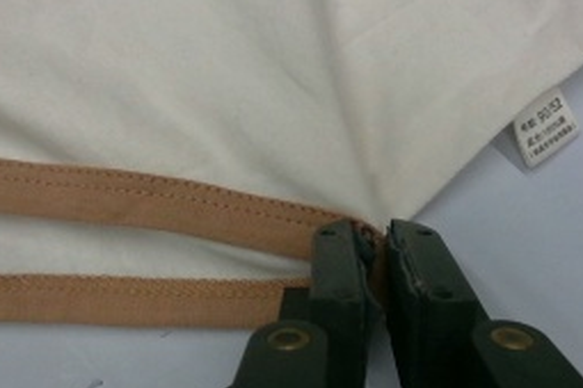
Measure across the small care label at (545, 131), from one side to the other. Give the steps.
Actual span: about 1.7 cm
Edge pixels: (528, 108), (559, 150)
Span in the image = sqrt((559 - 528)^2 + (150 - 108)^2) = 52 px
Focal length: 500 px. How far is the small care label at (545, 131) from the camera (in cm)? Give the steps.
Depth = focal length * actual span / span in the image = 500 * 1.7 / 52 = 16.3 cm
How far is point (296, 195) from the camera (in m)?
0.132
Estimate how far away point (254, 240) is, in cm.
12.4
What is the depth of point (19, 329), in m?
0.118
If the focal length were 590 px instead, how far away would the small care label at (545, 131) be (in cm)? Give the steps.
Depth = focal length * actual span / span in the image = 590 * 1.7 / 52 = 19.3 cm
